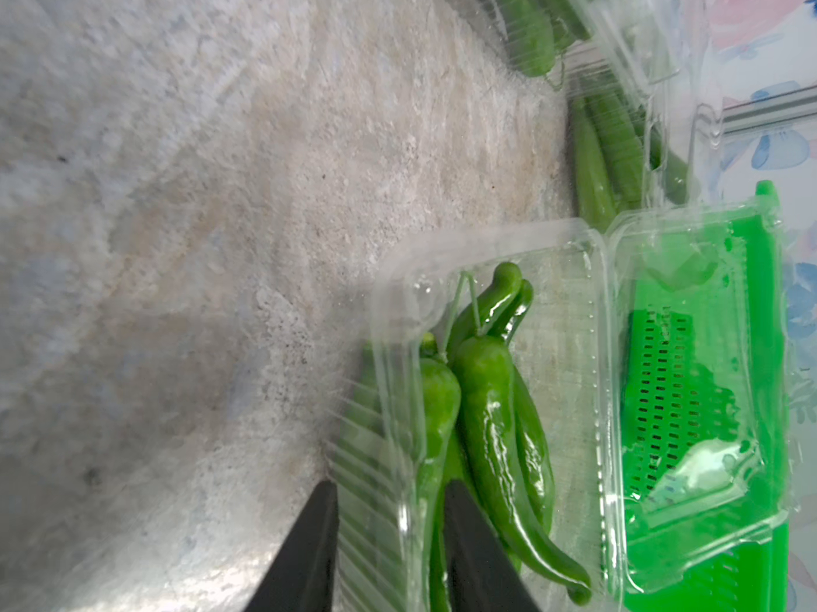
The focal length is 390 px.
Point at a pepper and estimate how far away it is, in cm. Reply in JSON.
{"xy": [484, 362], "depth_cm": 13.4}
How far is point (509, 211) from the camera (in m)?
0.22
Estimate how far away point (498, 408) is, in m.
0.13
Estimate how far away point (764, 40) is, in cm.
48.7
